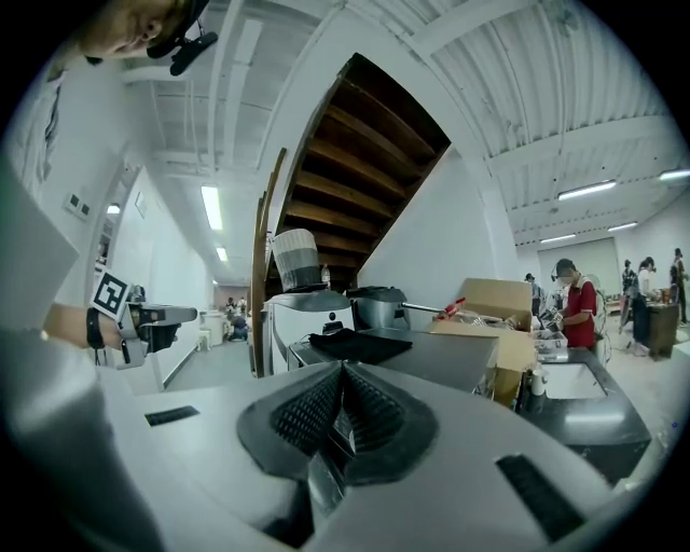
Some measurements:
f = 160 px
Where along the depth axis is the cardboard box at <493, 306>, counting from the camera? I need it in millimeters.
981 millimeters
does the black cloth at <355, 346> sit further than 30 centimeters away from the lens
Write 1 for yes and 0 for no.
1
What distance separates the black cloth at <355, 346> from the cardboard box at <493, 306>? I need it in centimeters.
117.8 centimeters
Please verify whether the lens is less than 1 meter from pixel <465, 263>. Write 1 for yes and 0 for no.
0
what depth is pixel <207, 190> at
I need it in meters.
1.333 meters
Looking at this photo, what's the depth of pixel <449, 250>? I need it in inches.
56.2 inches
